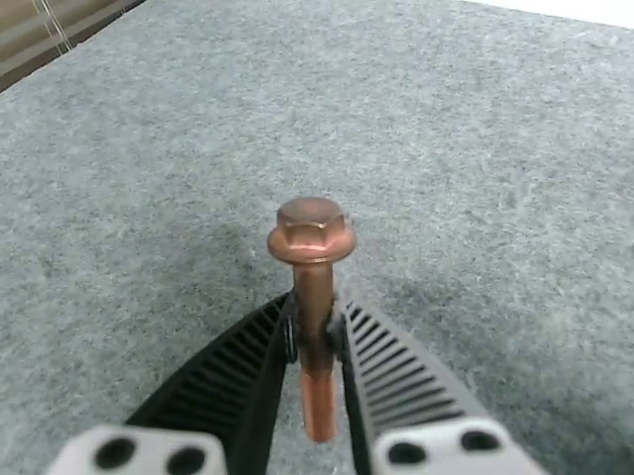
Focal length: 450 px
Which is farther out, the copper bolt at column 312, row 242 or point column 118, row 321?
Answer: point column 118, row 321
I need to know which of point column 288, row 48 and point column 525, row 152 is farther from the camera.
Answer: point column 288, row 48
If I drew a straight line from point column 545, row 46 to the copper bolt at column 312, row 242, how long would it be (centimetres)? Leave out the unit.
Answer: 32.7
